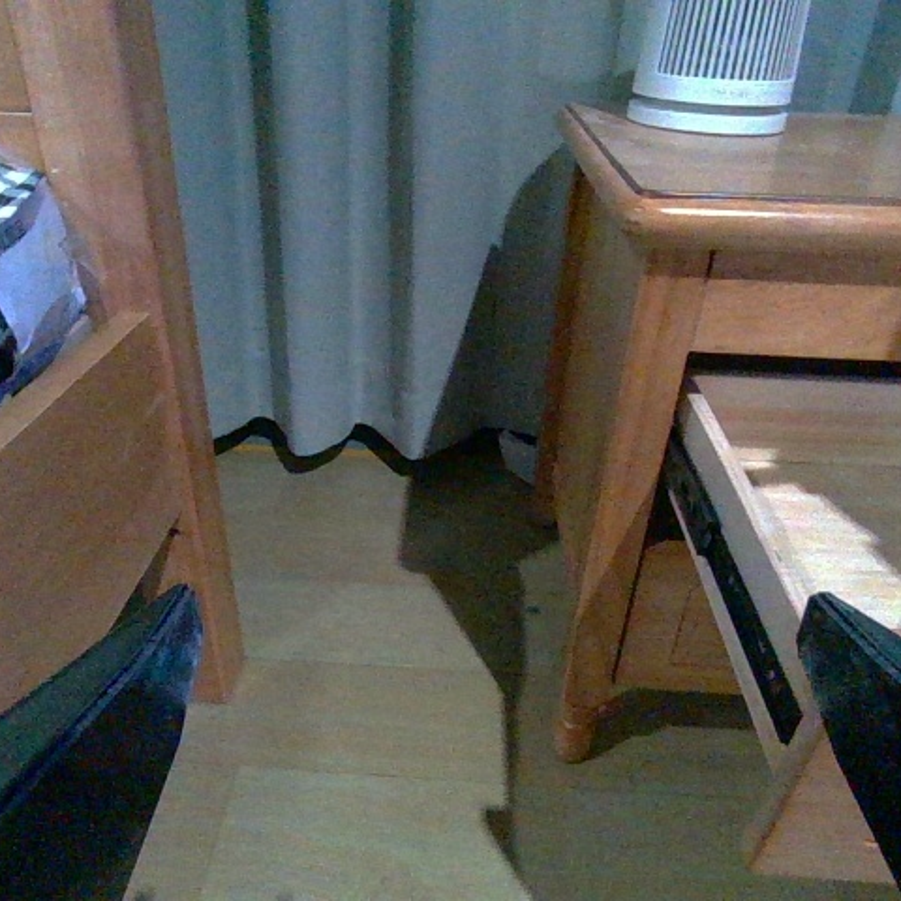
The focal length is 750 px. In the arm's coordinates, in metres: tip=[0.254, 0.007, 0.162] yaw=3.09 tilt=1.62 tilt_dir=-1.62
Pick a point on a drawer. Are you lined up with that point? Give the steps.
Drawer: at (731, 545)
Where the gripper would land, going straight down: below the image
Offset right in the image ≈ 0.144 m
Offset up in the image ≈ 0.225 m
Image right, in the arm's axes = (cos(yaw), sin(yaw)) = (cos(3.09), sin(3.09)) = (-0.999, 0.052)
Image up, in the arm's axes = (-sin(yaw), cos(yaw)) = (-0.052, -0.999)
Move = offset right × image right + offset up × image up = 0.144 × (-0.999, 0.052) + 0.225 × (-0.052, -0.999) = (-0.156, -0.217) m
Goal = tip + move = (0.254, 0.007) + (-0.156, -0.217) = (0.098, -0.210) m
Length of the move = √((-0.156)² + (-0.217)²) = 0.267 m
Lined up (within 0.02 m)? 0.267 ≥ 0.02, so no
